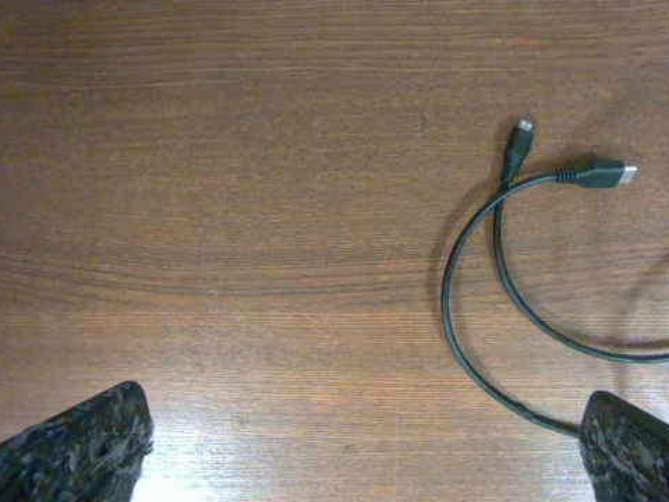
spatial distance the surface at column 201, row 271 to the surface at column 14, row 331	6.5 inches
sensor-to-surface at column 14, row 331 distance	15.2 inches
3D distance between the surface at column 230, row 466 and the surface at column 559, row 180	12.9 inches
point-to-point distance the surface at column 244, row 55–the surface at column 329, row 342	9.0 inches
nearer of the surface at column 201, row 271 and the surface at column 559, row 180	The surface at column 559, row 180
